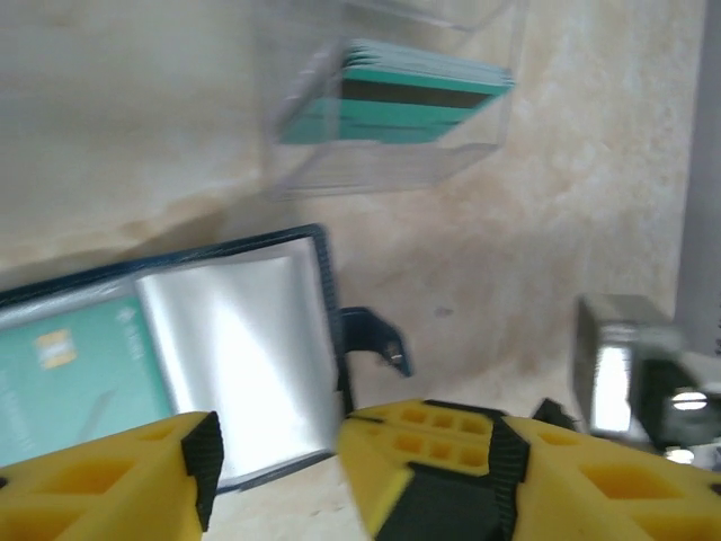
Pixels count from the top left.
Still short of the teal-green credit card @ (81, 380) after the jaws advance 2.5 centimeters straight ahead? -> yes
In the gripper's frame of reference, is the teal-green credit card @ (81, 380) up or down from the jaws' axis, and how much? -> 2.1 centimeters down
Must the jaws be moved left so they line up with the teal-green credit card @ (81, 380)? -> yes
